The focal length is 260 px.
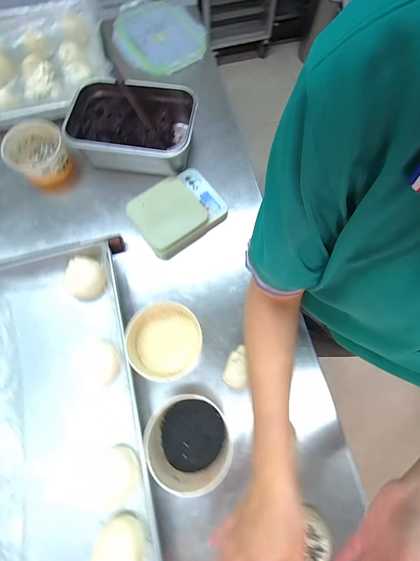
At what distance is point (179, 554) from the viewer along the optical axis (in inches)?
15.86

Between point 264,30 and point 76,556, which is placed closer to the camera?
point 76,556

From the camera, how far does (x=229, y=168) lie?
0.643 meters

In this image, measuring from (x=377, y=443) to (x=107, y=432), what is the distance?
128.8cm

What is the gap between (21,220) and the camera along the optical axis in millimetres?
631

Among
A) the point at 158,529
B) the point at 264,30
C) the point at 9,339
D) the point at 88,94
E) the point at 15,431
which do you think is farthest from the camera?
the point at 264,30

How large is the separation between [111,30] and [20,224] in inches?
26.89

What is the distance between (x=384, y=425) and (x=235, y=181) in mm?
1319

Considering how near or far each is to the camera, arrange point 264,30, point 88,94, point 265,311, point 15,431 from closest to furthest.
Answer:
point 265,311 < point 15,431 < point 88,94 < point 264,30

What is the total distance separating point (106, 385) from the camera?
0.488 m

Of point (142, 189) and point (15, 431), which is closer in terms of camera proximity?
point (15, 431)

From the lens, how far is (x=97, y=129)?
1.956 ft

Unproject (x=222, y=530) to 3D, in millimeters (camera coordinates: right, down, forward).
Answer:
(16, 322, 333)

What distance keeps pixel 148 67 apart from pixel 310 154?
0.827 m

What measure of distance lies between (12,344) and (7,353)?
0.018 m

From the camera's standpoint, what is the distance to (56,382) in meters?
0.493

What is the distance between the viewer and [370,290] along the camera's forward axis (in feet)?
0.732

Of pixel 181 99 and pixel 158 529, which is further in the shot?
pixel 181 99

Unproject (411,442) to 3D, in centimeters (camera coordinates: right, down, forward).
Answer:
(90.5, 72.7, 115.5)

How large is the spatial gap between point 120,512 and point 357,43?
0.611 m

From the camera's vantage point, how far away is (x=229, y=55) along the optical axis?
6.655 feet

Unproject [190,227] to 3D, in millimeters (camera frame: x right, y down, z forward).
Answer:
(-43, -118, 571)

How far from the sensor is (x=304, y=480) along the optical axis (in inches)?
17.13
